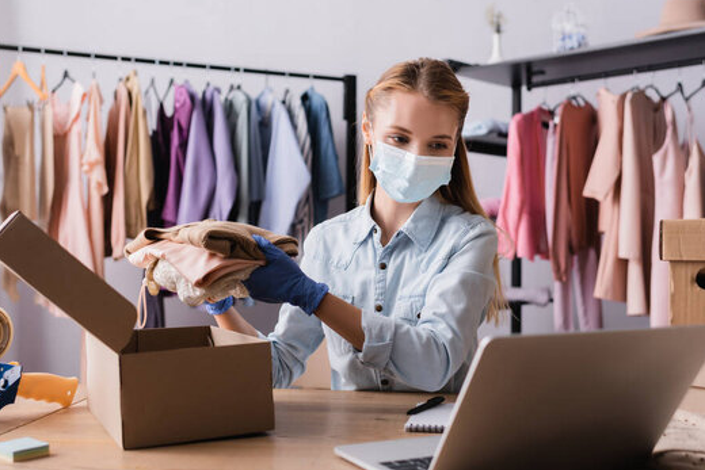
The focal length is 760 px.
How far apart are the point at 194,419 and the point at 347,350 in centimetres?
56

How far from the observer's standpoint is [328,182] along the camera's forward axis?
3.20 metres

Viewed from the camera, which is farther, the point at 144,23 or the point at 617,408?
the point at 144,23

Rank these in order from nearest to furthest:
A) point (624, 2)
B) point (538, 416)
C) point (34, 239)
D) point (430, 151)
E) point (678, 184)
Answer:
point (538, 416) < point (34, 239) < point (430, 151) < point (678, 184) < point (624, 2)

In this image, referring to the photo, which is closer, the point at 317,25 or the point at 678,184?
the point at 678,184

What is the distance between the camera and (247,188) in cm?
302

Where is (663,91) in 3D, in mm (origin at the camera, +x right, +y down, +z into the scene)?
(1244, -575, 3039)

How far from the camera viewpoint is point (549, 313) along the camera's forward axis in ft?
10.7

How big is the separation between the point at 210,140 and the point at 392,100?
68.8 inches

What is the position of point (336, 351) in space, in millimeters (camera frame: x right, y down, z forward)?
(-30, 226, 1471)

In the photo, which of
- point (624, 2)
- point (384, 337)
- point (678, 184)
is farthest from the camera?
point (624, 2)

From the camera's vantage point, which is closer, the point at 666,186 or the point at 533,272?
the point at 666,186

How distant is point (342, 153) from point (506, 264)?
913mm

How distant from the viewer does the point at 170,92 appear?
356cm

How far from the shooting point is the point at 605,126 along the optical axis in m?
2.66

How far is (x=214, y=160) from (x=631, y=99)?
155 cm

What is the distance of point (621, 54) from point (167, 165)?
1740mm

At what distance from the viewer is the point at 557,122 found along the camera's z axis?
275 centimetres

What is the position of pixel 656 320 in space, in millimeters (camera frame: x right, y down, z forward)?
(996, 280, 2481)

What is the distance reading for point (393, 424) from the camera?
1.02 m

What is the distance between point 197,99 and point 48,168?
62 centimetres

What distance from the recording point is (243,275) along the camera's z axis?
3.42ft

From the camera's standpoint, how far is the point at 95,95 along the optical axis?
9.48 ft
